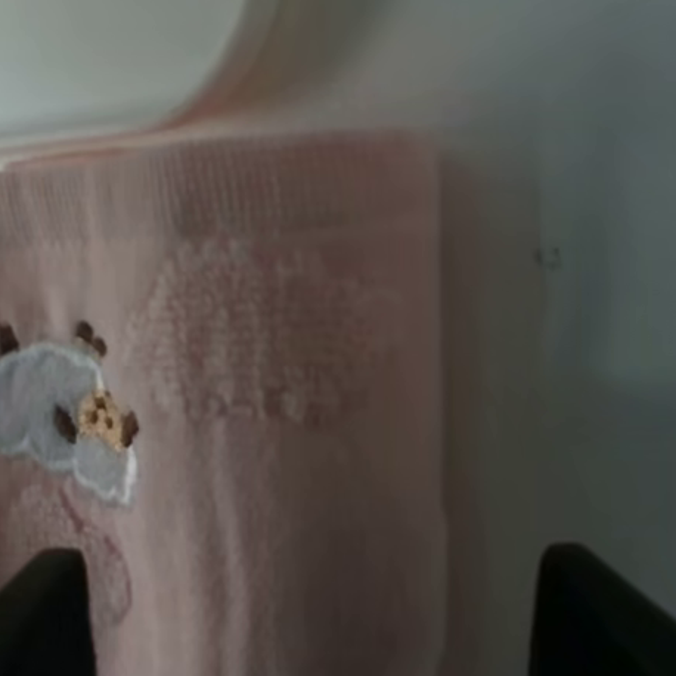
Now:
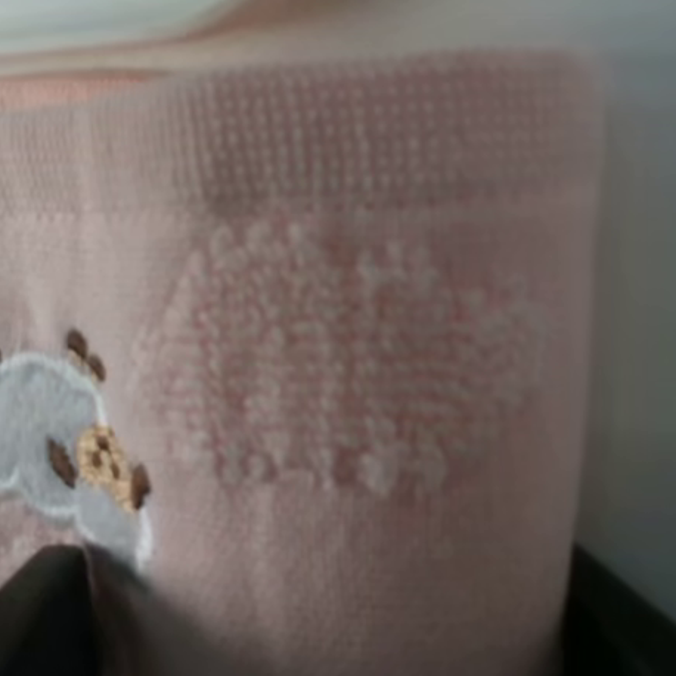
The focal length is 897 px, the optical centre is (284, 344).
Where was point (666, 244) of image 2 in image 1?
[489, 257]
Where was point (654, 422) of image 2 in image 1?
[493, 386]
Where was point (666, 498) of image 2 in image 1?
[506, 441]
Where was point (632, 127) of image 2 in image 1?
[462, 176]
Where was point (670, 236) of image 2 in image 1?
[492, 252]
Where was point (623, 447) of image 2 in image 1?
[475, 406]
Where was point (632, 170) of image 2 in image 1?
[465, 206]
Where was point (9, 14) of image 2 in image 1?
[50, 110]
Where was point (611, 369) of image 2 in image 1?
[463, 349]
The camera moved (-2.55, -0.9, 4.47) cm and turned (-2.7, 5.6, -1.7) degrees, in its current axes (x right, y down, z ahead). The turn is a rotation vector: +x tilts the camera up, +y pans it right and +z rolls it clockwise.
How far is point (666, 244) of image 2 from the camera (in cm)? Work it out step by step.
In image 1: (489, 257)
Lens distortion: small
Corrected for the turn = (489, 257) rotated by (2.7, -5.6, 1.7) degrees = (402, 221)
Shift in x = 402 - 666 = -264 px
Pixels from centre = 402 - 284 = 118 px
Depth = (focal length * move right - pixels from centre * move ahead) / shift = (897 * (-2.55) - 118 * 4.47) / (-264) = (-2287.35 - 527.46) / (-264) = -2814.81 / (-264) = 10.7 cm
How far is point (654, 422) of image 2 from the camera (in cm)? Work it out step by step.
In image 1: (493, 386)
Lens distortion: small
Corrected for the turn = (493, 386) rotated by (2.7, -5.6, 1.7) degrees = (401, 348)
Shift in x = 401 - 654 = -253 px
Pixels from centre = 401 - 284 = 117 px
Depth = (focal length * move right - pixels from centre * move ahead) / shift = (897 * (-2.55) - 117 * 4.47) / (-253) = (-2287.35 - 522.99) / (-253) = -2810.34 / (-253) = 11.1 cm
